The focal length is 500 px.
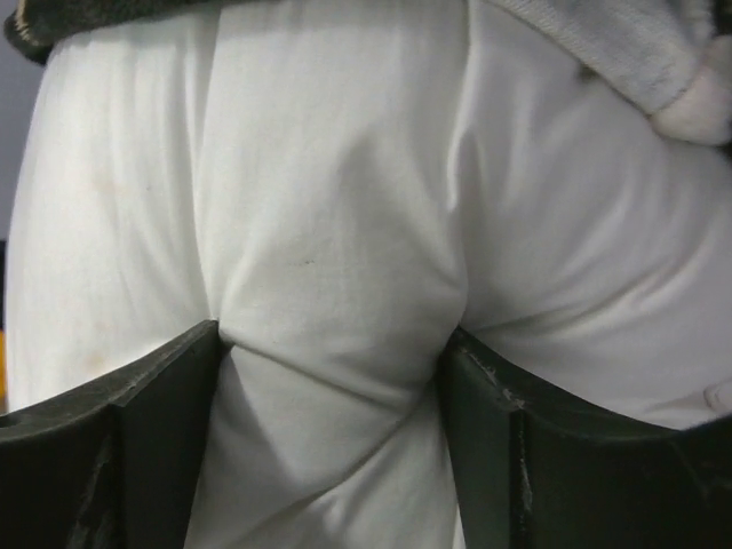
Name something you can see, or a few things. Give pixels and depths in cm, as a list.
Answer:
- pillow [336, 172]: 10.7 cm

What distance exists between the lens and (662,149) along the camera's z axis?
12.3 centimetres

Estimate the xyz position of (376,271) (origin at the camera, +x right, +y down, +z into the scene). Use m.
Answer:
(0.002, -0.001, 0.111)

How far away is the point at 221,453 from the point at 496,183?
3.57 inches

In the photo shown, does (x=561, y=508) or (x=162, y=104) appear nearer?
(x=561, y=508)

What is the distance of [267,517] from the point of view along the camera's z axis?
4.56 inches

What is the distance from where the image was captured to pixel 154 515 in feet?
0.311

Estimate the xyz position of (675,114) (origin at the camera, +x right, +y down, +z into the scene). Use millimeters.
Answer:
(72, -37, 118)

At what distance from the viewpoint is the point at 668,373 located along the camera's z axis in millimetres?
123

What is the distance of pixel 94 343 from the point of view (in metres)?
0.137

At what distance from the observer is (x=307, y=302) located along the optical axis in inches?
4.42

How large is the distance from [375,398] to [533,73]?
0.269ft

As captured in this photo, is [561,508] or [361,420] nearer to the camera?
[561,508]

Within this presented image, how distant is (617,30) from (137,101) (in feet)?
0.383

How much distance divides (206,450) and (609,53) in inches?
5.17

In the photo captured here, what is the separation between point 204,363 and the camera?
0.124 metres

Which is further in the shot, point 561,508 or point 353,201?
point 353,201

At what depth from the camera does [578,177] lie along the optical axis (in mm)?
117
